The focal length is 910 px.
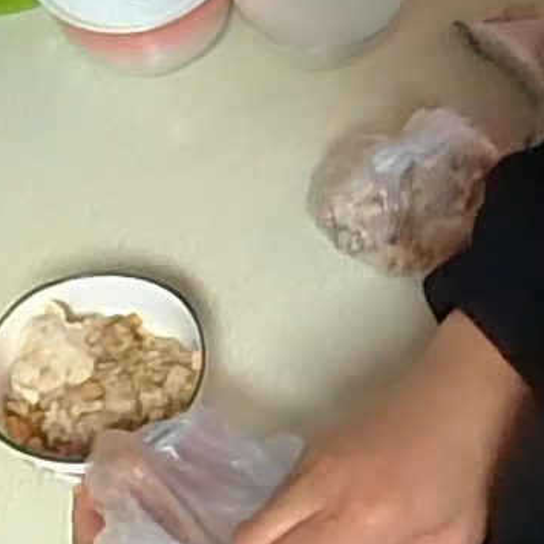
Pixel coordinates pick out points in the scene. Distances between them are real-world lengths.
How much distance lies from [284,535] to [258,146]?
0.30 meters

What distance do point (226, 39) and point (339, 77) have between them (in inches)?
3.13

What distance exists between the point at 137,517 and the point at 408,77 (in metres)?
0.34

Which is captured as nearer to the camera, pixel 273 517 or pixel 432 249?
pixel 273 517

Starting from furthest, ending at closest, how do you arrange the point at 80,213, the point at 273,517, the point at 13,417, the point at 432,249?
1. the point at 80,213
2. the point at 432,249
3. the point at 13,417
4. the point at 273,517

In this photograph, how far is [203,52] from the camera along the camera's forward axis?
23.63 inches

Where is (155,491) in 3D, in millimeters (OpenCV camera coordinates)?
(-51, 97, 407)

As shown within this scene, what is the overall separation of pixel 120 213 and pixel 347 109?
16.2 centimetres

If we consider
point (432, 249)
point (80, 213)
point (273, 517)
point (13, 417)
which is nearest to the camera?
point (273, 517)

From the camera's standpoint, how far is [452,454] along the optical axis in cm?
34.5

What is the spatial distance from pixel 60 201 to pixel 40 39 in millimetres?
120

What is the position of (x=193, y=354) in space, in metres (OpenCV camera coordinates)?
(-0.041, 0.044, 0.486)

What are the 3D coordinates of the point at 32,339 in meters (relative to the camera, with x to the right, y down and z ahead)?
(-0.126, 0.035, 0.482)

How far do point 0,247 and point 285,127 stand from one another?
0.20 metres

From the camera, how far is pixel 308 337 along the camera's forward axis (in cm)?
53.9

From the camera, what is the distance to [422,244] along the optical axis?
1.728 ft

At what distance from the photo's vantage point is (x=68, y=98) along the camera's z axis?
1.993ft

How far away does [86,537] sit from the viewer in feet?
1.49

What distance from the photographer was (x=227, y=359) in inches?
21.04

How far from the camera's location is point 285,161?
0.58 m

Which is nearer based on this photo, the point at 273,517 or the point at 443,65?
the point at 273,517

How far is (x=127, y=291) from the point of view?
50.3cm

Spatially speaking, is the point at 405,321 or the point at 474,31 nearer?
the point at 405,321
